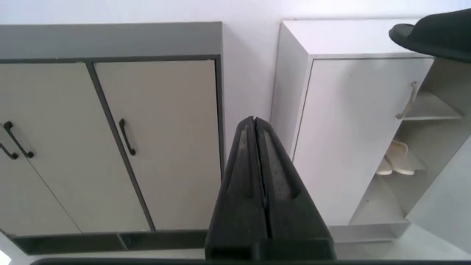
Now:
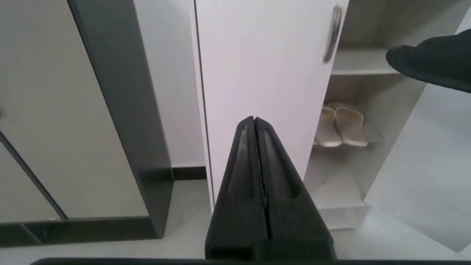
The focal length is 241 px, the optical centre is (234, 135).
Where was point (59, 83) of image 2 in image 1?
[188, 131]
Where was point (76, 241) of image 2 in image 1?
[155, 248]
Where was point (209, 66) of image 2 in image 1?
[307, 120]
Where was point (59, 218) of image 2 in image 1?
[149, 230]
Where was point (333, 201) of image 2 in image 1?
[378, 217]
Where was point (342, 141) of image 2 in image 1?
[393, 170]
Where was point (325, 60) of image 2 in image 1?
[398, 117]
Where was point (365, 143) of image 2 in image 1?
[412, 172]
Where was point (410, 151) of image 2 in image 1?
[453, 181]
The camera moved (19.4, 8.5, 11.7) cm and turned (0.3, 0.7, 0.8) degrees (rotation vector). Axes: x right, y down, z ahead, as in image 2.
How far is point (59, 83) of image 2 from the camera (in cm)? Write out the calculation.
In image 1: (188, 131)
Lens distortion: small
Corrected for the turn = (188, 131) rotated by (-0.3, -0.7, -0.8) degrees = (185, 133)
Parallax in x = 185 - 59 = 126 px
Pixels from centre = 185 - 234 = -49 px
Depth = (focal length * move right - pixels from centre * move ahead) / parallax = (241 * 19.4 - (-49) * 11.7) / 126 = (4675.4 - (-573.3)) / 126 = 5248.7 / 126 = 41.7 cm
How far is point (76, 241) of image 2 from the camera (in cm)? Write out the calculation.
In image 1: (155, 248)
Lens distortion: small
Corrected for the turn = (155, 248) rotated by (-0.3, -0.7, -0.8) degrees = (153, 251)
Parallax in x = 153 - 76 = 77 px
Pixels from centre = 153 - 234 = -81 px
Depth = (focal length * move right - pixels from centre * move ahead) / parallax = (241 * 19.4 - (-81) * 11.7) / 77 = (4675.4 - (-947.7)) / 77 = 5623.1 / 77 = 73.0 cm
